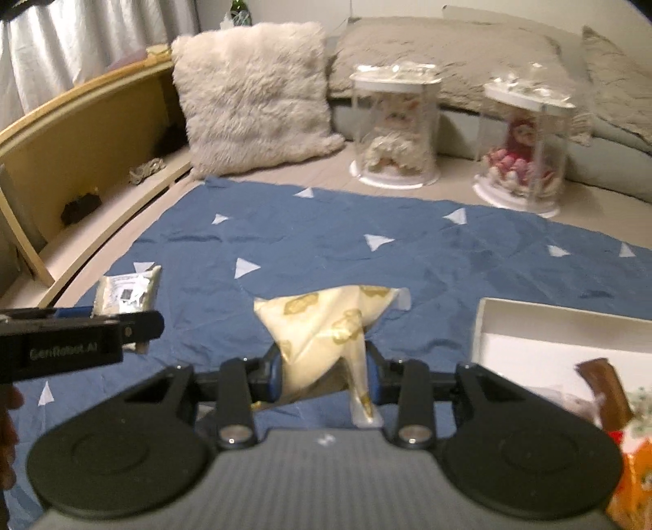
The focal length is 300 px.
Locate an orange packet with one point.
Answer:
(631, 480)

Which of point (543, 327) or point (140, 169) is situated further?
point (140, 169)

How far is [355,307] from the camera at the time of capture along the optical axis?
12.8cm

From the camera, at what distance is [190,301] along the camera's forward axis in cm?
36.2

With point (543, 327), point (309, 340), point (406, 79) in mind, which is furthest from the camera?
point (406, 79)

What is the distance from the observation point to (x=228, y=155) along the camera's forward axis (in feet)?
1.936

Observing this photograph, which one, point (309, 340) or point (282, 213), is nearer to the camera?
point (309, 340)

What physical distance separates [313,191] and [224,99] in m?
0.289

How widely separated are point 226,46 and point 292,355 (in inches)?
26.50

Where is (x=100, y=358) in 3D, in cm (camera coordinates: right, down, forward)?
(-9.2, 3.3, 9.5)

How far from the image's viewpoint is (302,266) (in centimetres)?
40.1

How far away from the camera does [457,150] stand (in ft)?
2.105

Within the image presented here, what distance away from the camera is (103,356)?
96mm

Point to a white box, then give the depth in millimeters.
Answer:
(529, 321), 264 millimeters

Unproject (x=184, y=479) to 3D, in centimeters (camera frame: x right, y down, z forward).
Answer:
(-2.5, 3.5, 4.0)

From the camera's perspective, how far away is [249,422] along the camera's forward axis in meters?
0.061

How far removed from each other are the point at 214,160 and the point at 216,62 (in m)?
0.224

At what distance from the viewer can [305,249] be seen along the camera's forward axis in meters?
0.423

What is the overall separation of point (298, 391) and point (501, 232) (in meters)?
0.404
